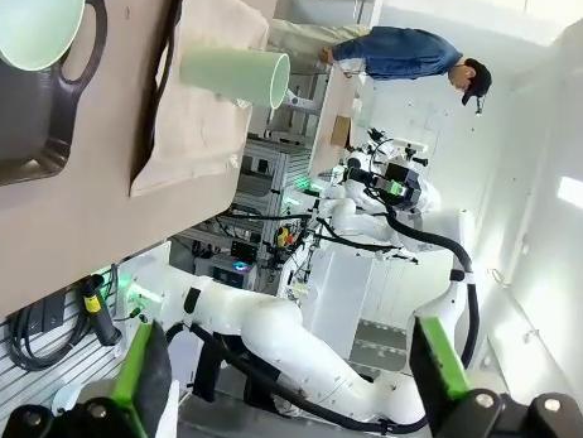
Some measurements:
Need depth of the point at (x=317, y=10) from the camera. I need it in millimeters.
The depth is 3761 millimeters.
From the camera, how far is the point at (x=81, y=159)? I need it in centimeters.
Close to 52.6 centimeters.
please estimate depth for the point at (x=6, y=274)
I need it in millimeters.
I'd estimate 436 millimeters.
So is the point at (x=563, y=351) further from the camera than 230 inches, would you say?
No
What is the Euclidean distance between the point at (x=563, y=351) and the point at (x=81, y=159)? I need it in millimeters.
~2993 millimeters
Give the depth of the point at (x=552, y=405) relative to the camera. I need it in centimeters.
The depth is 8.9 centimeters.
